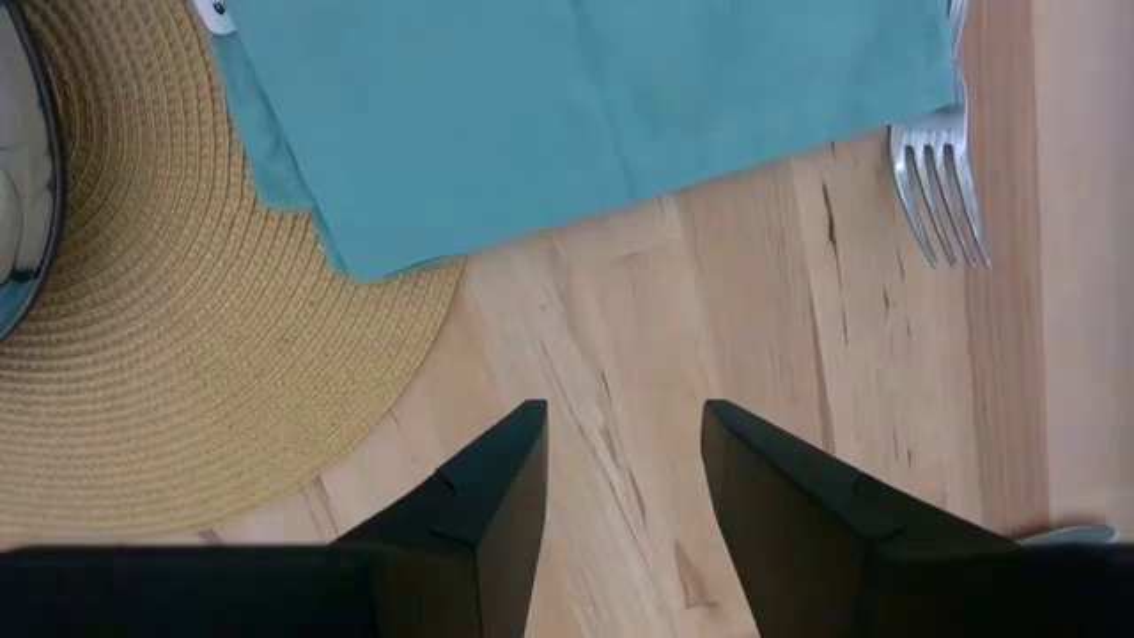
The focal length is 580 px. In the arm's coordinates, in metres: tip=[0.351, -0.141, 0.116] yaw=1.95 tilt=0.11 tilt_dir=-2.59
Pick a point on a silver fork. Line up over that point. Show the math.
Silver fork: pixel (931, 139)
Where the gripper would land: (603, 292)
Error right in the image: about 0.117 m
Error up in the image: about 0.058 m
Image right, in the arm's axes = (cos(yaw), sin(yaw)) = (cos(1.95), sin(1.95)) = (-0.370, 0.929)
Image up, in the arm's axes = (-sin(yaw), cos(yaw)) = (-0.929, -0.370)
Move = error right * image right + error up * image up = 0.117 * (-0.370, 0.929) + 0.058 * (-0.929, -0.370) = (-0.097, 0.087) m
Goal = tip + move = (0.351, -0.141) + (-0.097, 0.087) = (0.254, -0.054) m
Distance to move = sqrt((-0.097)^2 + 0.087^2) = 0.130 m
Lined up to begin with (within 0.02 m)? 0.130 >= 0.02, so no
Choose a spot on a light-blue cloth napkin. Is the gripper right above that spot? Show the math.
Light-blue cloth napkin: pixel (463, 123)
Where the gripper would land: (603, 292)
Error right in the image: about -0.051 m
Error up in the image: about 0.062 m
Image right, in the arm's axes = (cos(yaw), sin(yaw)) = (cos(1.95), sin(1.95)) = (-0.370, 0.929)
Image up, in the arm's axes = (-sin(yaw), cos(yaw)) = (-0.929, -0.370)
Move = error right * image right + error up * image up = -0.051 * (-0.370, 0.929) + 0.062 * (-0.929, -0.370) = (-0.039, -0.070) m
Goal = tip + move = (0.351, -0.141) + (-0.039, -0.070) = (0.312, -0.211) m
Distance to move = sqrt((-0.039)^2 + (-0.070)^2) = 0.080 m
Lined up (within 0.02 m)? 0.080 >= 0.02, so no
